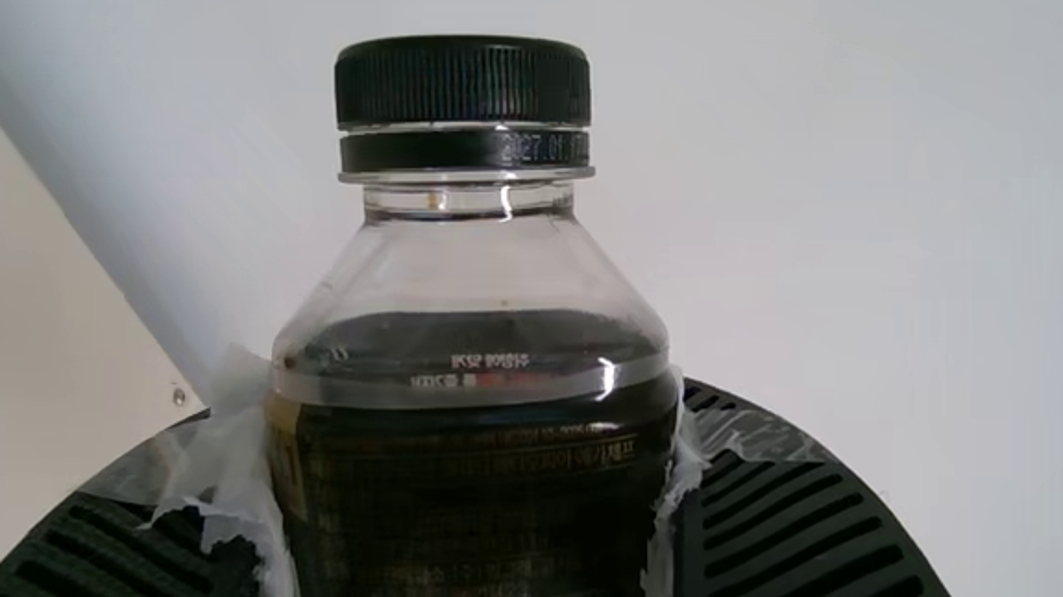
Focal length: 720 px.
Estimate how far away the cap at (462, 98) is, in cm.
9.1
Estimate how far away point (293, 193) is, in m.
0.548
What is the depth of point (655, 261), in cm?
57.2
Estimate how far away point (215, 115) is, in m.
0.500
